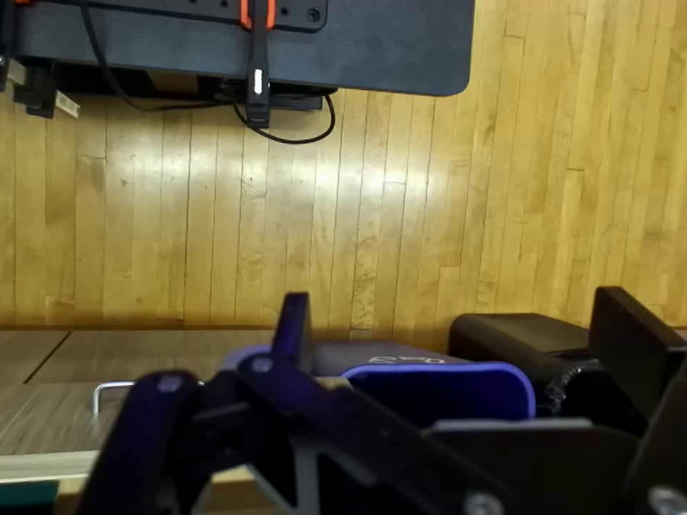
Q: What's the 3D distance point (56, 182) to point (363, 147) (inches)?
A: Somewhere around 26.2 in.
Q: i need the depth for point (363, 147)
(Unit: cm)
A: Depth: 124.7 cm.
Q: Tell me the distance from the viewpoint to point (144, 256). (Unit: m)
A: That's 1.154 m.
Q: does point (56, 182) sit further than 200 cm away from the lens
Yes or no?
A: no
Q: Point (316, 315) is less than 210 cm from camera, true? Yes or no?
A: yes
